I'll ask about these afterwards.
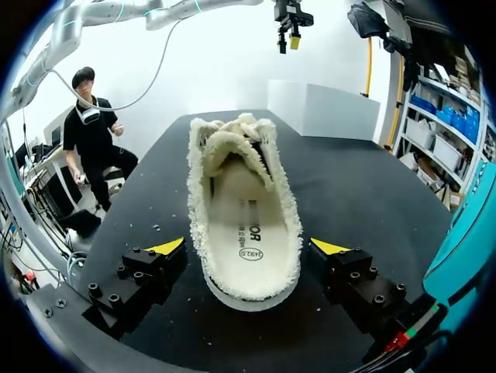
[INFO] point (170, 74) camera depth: 1104 millimeters
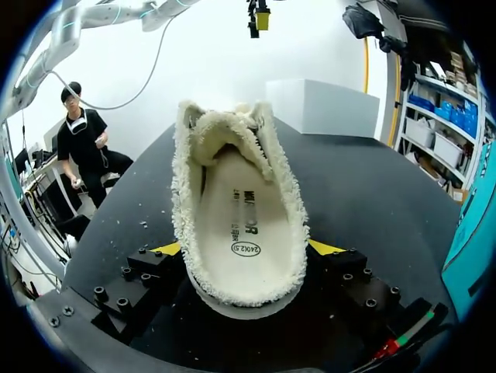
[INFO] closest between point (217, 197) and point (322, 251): point (322, 251)
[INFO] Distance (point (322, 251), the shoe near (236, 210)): 63 millimeters
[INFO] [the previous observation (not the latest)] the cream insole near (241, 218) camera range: 134 millimeters
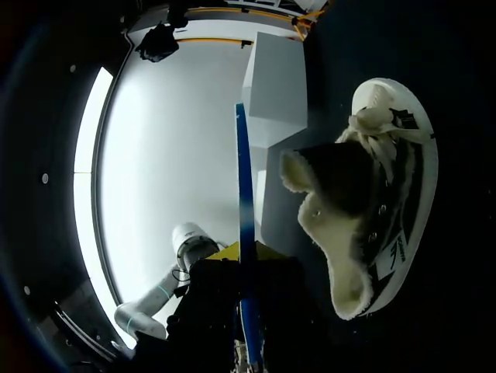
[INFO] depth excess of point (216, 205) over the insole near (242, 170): 1424 millimeters
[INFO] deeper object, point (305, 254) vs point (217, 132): point (217, 132)
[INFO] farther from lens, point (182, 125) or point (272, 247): point (182, 125)
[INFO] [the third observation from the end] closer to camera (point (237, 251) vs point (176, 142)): point (237, 251)
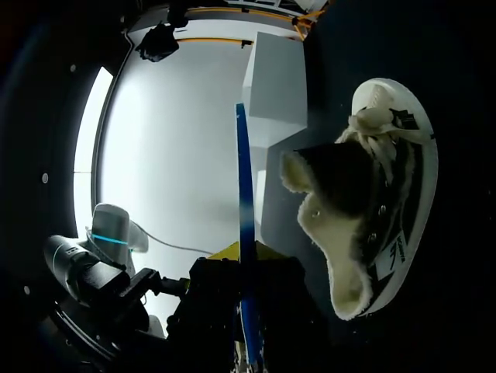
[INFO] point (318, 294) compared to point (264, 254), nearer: point (264, 254)
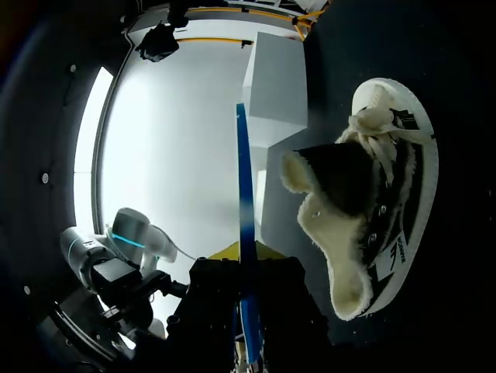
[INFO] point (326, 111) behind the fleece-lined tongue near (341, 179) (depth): 185 millimeters
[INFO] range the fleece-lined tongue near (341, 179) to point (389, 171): 39 millimeters
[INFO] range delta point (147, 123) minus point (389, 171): 1296 millimeters
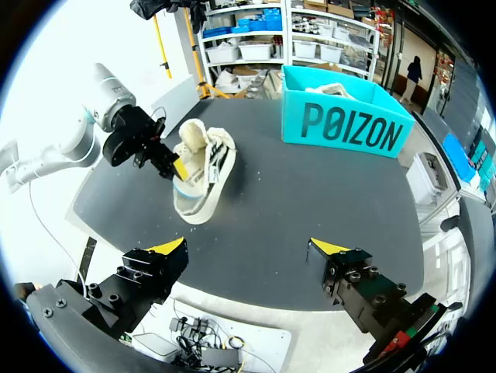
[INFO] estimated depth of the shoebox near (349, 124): 339 millimeters
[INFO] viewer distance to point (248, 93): 1741 millimeters
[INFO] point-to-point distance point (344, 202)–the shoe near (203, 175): 300 millimeters
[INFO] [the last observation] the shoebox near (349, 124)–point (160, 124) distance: 421 millimeters
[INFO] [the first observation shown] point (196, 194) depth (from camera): 108 millimeters
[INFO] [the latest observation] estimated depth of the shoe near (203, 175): 308 millimeters
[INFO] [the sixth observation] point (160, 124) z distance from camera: 239 millimeters
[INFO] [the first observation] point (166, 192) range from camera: 212 millimeters
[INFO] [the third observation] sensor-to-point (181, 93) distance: 1399 millimeters
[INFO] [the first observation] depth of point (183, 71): 1123 millimeters
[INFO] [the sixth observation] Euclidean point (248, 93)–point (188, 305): 2085 millimeters
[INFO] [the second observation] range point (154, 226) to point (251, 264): 111 millimeters
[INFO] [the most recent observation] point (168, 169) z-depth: 273 millimeters
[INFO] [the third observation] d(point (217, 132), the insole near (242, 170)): 1505 millimeters
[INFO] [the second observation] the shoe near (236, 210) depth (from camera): 112 millimeters
